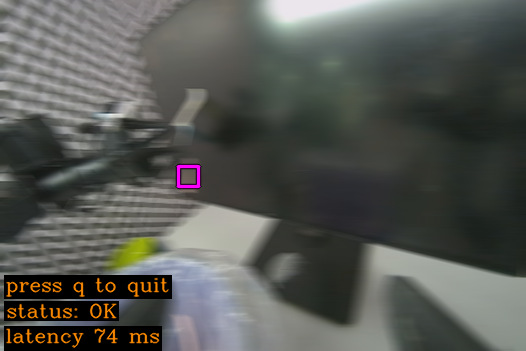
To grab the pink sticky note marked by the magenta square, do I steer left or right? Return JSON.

{"value": "left"}

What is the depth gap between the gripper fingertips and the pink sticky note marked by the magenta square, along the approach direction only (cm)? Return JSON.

{"value_cm": 37.3}

